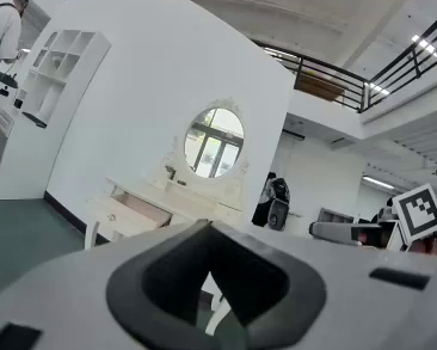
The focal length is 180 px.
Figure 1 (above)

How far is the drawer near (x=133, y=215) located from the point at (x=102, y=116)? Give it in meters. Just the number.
1.27

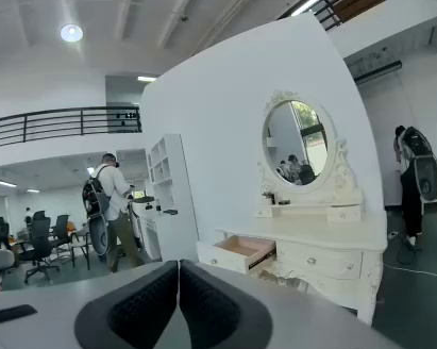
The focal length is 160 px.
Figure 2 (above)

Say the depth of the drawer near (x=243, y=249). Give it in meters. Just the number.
1.00

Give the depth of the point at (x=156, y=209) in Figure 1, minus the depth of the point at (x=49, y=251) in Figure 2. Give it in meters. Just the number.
-0.55

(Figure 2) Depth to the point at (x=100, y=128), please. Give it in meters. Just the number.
3.38

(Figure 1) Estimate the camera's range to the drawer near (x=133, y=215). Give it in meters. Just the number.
0.79

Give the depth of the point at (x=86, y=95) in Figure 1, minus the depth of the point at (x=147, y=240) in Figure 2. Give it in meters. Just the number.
-0.85

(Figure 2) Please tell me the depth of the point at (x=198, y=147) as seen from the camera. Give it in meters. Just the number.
2.01

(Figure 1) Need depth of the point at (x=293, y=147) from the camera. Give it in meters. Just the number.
4.32

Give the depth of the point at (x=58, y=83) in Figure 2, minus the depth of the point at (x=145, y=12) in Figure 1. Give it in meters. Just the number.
1.22

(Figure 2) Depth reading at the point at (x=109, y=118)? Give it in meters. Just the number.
3.65

